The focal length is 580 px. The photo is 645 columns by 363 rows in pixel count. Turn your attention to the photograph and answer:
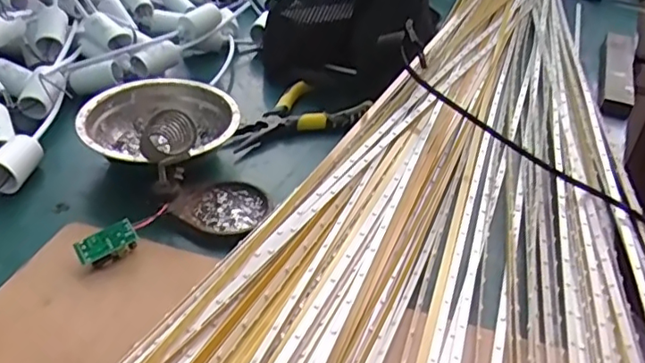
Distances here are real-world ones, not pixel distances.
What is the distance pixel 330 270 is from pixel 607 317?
0.590ft

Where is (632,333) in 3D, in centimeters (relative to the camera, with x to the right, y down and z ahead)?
(19.2, 9.4, 35.6)

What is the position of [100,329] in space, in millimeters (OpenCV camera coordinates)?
(-132, 88, 343)

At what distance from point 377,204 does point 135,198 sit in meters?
0.187

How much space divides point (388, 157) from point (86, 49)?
0.340 m

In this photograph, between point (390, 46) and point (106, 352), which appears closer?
point (106, 352)

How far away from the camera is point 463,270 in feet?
1.328

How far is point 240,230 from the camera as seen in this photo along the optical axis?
1.399ft

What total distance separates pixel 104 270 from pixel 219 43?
1.108 ft

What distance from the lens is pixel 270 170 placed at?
1.638 ft

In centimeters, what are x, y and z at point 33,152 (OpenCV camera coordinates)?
(-23.1, -2.3, 46.1)

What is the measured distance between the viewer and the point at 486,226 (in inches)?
17.30

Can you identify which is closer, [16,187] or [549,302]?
[549,302]

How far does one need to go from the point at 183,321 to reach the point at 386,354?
12.1 centimetres

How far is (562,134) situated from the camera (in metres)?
0.527

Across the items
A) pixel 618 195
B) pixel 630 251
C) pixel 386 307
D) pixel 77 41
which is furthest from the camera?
pixel 77 41

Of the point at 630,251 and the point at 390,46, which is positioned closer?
the point at 630,251

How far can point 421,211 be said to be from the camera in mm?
453

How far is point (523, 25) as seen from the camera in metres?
0.685

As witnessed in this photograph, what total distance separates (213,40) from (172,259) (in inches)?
12.57

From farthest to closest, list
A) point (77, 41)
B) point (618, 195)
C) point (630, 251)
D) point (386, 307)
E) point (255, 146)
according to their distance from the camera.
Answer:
1. point (77, 41)
2. point (255, 146)
3. point (618, 195)
4. point (630, 251)
5. point (386, 307)

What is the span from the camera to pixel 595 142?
0.521m

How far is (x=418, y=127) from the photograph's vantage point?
545 millimetres
